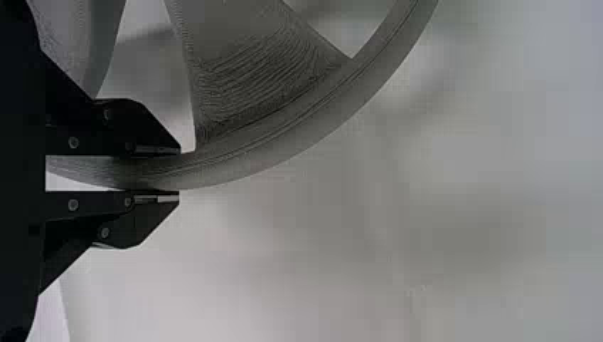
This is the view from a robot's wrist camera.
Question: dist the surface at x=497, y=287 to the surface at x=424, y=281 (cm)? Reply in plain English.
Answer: Straight-line distance, the surface at x=497, y=287 to the surface at x=424, y=281: 4.8 centimetres.

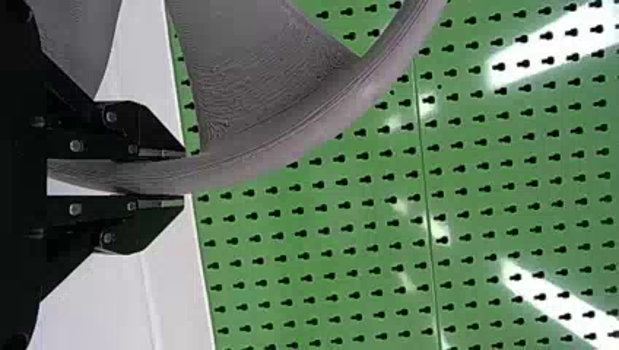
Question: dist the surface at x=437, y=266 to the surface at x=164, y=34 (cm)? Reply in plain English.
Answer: Straight-line distance, the surface at x=437, y=266 to the surface at x=164, y=34: 75.2 centimetres.

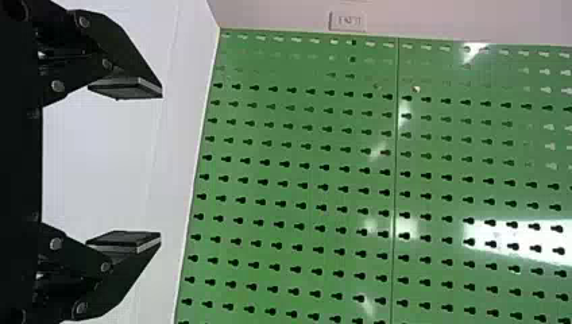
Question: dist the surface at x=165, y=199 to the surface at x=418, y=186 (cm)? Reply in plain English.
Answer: Straight-line distance, the surface at x=165, y=199 to the surface at x=418, y=186: 57.8 centimetres.

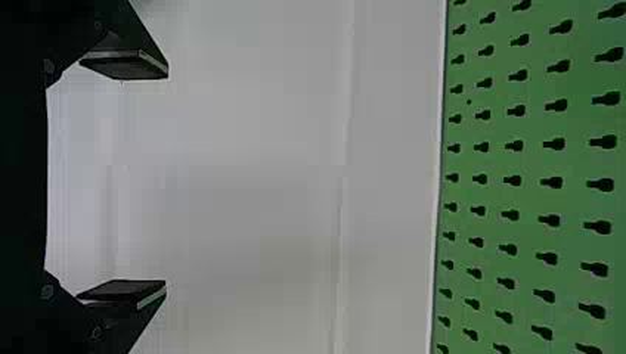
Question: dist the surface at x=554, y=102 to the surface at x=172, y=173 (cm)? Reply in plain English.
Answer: Straight-line distance, the surface at x=554, y=102 to the surface at x=172, y=173: 48.4 centimetres.

